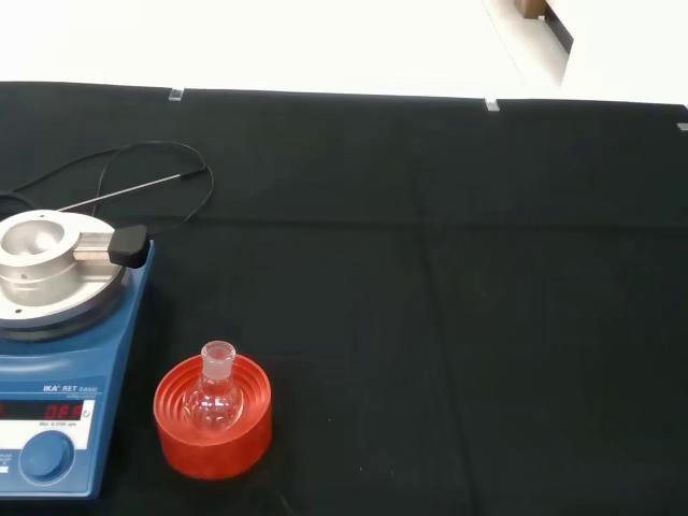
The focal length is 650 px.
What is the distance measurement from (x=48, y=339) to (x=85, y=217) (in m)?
0.126

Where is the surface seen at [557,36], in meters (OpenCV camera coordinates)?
(1.054, -1.115, 3.312)

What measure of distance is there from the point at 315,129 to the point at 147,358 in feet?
1.541

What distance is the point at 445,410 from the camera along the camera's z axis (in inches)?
23.86

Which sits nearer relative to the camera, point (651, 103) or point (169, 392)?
point (169, 392)

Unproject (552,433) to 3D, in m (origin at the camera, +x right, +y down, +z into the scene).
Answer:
(0.184, 0.158, 0.594)

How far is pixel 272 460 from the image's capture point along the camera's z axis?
55.6 centimetres

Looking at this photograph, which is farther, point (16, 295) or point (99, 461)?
point (16, 295)

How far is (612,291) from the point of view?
74.4 cm

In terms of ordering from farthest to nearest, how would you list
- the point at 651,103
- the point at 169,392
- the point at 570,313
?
the point at 651,103, the point at 570,313, the point at 169,392

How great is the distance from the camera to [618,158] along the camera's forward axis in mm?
963

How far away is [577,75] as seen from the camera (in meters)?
1.526

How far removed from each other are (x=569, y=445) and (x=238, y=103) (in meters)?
0.694

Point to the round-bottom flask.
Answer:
[212, 392]

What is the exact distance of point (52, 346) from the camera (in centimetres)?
55.7

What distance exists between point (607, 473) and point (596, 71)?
111.7 centimetres

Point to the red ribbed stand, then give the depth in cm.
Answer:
[214,457], 52.1 cm

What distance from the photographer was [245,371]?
0.571 metres

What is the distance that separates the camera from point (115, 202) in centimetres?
80.9
